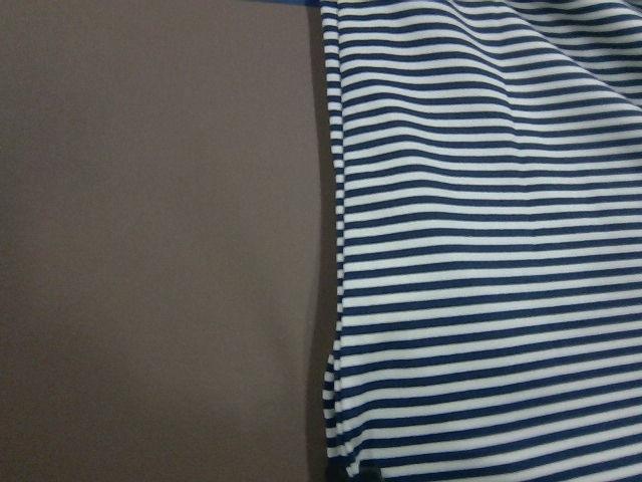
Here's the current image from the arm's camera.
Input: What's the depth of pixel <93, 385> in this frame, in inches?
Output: 6.0
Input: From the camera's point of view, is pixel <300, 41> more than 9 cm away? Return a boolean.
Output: True
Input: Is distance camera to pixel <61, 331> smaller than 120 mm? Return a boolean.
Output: False
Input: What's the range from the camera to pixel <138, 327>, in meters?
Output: 0.161
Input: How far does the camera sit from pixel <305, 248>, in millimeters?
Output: 180
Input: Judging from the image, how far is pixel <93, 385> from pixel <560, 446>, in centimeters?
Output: 16.3
